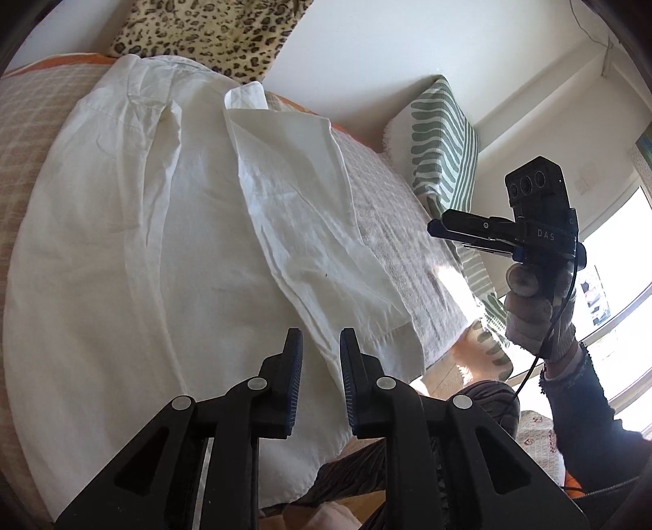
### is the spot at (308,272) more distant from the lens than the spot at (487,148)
No.

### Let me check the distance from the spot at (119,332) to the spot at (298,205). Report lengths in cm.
20.0 cm.

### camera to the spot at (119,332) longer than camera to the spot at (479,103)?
No.

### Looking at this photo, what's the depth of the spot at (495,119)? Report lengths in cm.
84.6 cm.

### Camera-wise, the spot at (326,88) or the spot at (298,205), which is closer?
The spot at (298,205).

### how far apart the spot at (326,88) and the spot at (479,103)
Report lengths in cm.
76.3 cm.

